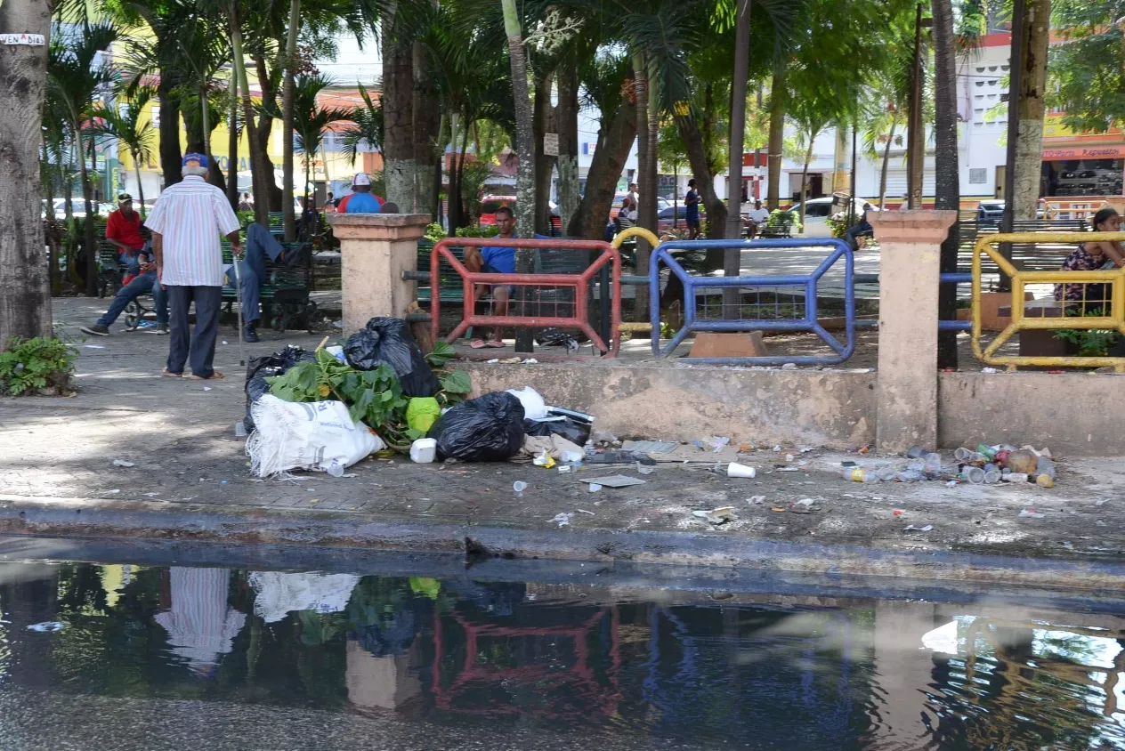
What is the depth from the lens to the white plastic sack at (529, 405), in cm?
815.6
